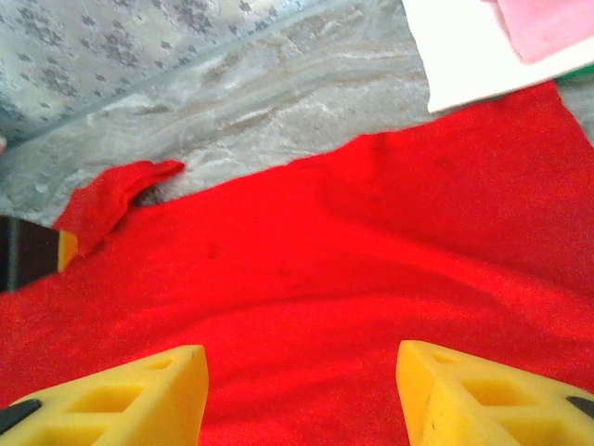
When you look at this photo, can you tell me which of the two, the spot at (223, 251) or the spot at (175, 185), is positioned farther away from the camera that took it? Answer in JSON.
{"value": "spot at (175, 185)"}
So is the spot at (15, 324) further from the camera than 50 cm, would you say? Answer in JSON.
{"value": false}
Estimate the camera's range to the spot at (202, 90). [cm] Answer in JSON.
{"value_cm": 40.7}
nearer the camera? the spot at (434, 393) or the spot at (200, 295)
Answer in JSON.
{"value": "spot at (434, 393)"}
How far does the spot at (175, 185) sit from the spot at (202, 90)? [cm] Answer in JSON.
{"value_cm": 12.1}
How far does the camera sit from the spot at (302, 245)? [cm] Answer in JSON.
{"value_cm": 27.4}
